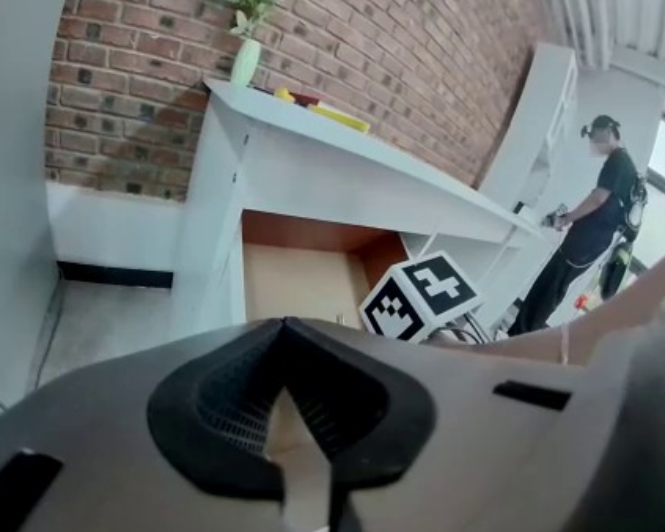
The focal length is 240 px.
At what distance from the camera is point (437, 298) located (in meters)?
0.19

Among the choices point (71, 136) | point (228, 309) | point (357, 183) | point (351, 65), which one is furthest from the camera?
point (351, 65)

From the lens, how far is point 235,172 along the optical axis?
15.9 cm

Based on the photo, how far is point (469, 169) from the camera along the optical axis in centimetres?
141.2

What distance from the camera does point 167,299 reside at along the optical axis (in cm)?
73.8

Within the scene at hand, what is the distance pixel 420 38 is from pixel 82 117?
1.16 metres

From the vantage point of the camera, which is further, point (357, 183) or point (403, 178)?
point (403, 178)

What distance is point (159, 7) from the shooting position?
240 mm

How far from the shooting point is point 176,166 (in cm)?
54.0

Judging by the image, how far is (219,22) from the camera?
340mm

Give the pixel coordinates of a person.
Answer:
(599,211)

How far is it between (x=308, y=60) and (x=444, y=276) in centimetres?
69.1

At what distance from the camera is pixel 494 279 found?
3.244ft

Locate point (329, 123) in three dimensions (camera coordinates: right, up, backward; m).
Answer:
(0.001, 0.071, -0.107)

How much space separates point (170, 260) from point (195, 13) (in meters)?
0.76

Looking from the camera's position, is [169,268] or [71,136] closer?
[71,136]

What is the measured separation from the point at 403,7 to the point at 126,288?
141.1 cm

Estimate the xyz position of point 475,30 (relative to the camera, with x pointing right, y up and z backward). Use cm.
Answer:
(75.8, 103.9, -73.1)
